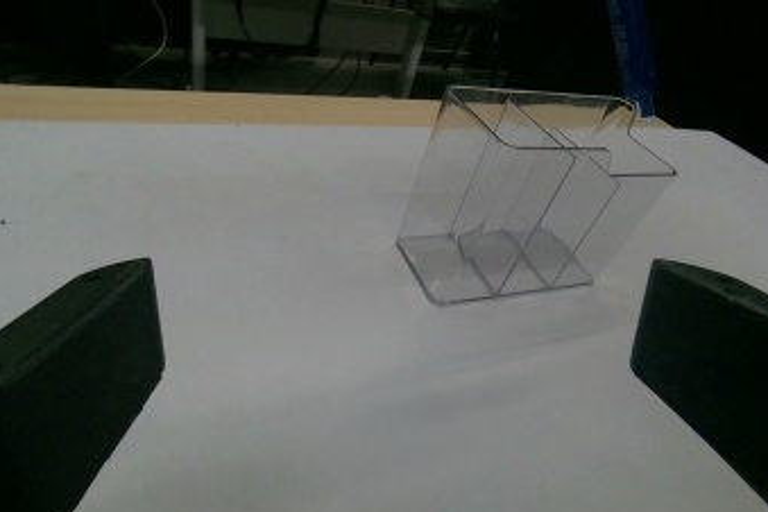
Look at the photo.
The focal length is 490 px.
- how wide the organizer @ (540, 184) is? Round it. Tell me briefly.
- 13 centimetres
